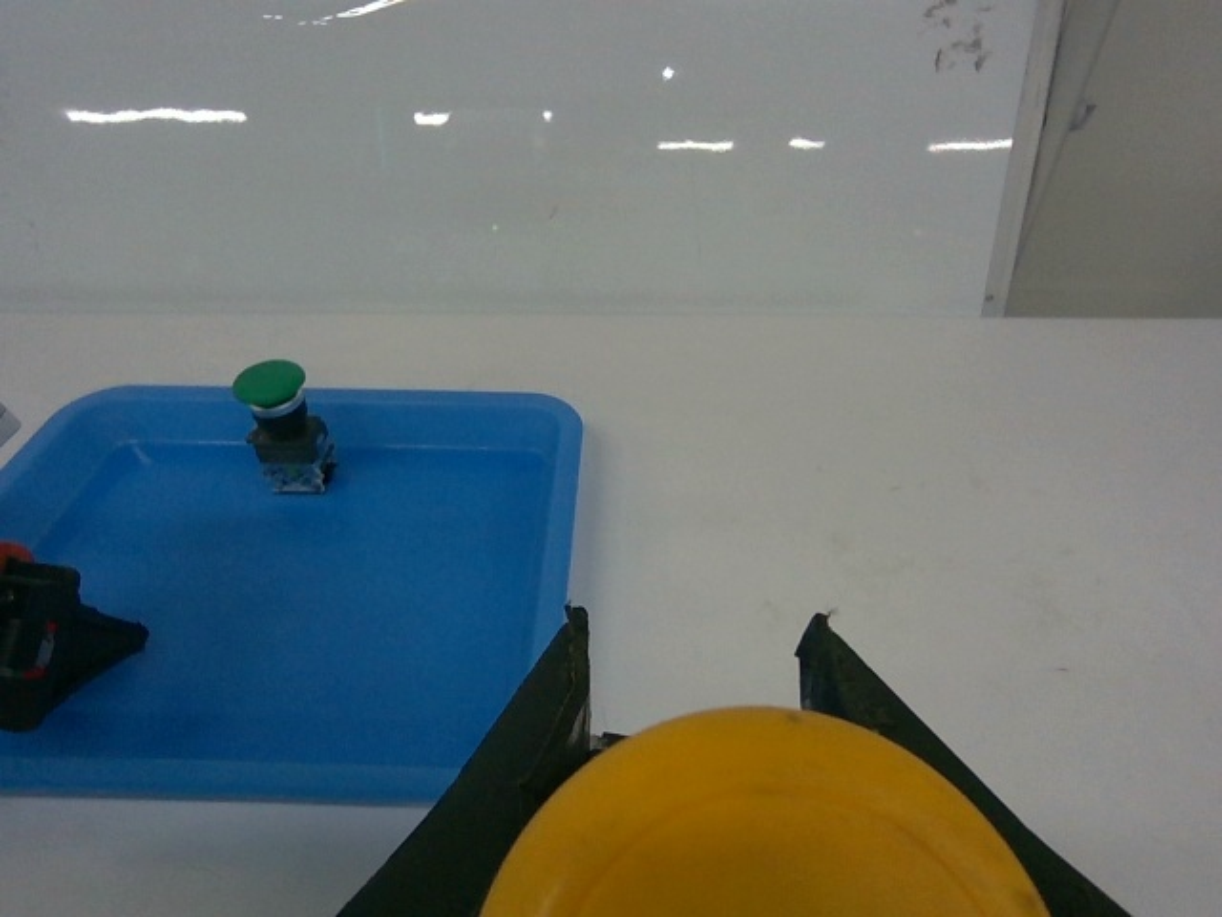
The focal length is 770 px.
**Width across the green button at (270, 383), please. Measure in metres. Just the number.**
0.037

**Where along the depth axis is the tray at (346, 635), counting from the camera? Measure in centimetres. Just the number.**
38.2

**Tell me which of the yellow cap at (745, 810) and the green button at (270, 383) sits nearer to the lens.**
yellow cap

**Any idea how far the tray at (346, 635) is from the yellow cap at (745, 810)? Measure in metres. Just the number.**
0.357

